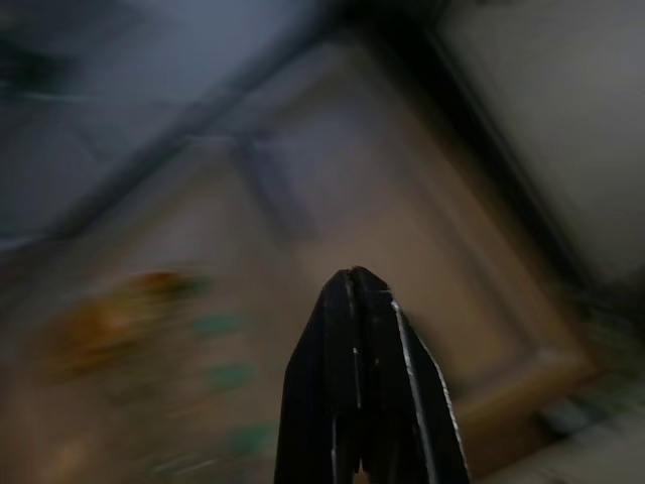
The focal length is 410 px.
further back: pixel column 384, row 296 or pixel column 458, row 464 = pixel column 384, row 296
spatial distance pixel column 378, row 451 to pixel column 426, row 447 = 0.01 m
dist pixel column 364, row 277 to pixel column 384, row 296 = 0.01 m
